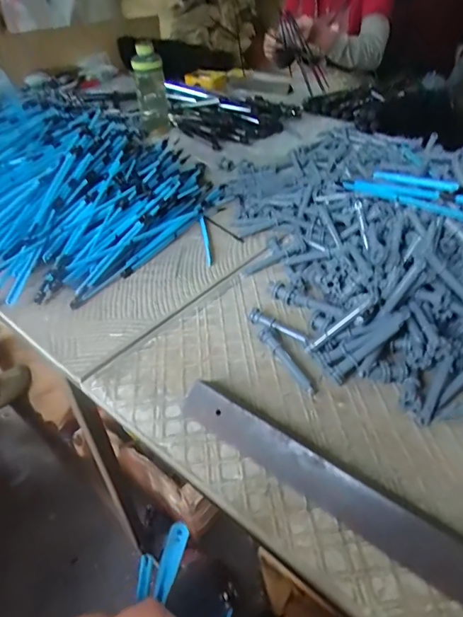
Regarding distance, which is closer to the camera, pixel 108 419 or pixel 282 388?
pixel 282 388

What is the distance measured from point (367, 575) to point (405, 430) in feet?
0.450

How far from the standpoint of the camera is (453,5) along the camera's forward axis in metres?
1.718

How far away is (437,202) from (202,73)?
100.1cm

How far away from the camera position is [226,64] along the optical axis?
5.475 feet

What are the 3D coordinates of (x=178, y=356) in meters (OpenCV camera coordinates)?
(-0.061, 0.055, 0.478)

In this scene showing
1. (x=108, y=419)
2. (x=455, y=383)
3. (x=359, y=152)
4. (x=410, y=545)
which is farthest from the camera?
(x=108, y=419)

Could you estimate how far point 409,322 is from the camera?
448mm

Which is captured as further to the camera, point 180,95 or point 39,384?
point 39,384

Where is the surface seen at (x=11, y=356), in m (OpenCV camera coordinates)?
(-0.667, 0.145, 1.268)

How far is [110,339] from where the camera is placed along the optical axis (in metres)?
0.495

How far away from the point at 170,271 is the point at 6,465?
976 mm

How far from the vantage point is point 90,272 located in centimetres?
56.3

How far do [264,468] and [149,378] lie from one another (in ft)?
0.517

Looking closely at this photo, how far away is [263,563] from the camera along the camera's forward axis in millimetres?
1003

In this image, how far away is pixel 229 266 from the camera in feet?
1.993

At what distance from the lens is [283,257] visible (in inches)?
23.46

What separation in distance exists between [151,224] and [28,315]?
0.216 metres

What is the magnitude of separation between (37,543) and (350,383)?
0.999 metres

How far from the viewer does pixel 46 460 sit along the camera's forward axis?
1.192 m

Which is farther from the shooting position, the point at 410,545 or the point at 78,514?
the point at 78,514

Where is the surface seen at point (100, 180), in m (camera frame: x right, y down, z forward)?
(-0.193, -0.189, 0.618)

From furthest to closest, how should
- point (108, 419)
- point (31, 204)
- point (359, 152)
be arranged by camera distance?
point (108, 419) → point (359, 152) → point (31, 204)
